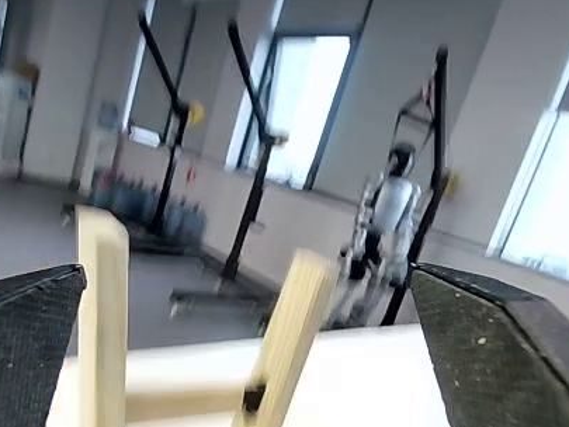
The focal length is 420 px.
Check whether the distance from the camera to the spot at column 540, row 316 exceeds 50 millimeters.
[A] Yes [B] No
[A] Yes
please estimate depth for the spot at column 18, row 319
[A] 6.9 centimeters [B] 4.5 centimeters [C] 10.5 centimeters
[A] 6.9 centimeters
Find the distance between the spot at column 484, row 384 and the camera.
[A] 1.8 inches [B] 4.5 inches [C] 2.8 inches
[C] 2.8 inches
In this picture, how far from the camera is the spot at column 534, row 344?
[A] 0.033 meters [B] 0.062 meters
[B] 0.062 meters
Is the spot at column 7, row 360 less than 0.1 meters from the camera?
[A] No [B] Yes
[B] Yes
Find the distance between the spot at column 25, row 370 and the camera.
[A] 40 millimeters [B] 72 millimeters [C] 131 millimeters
[B] 72 millimeters
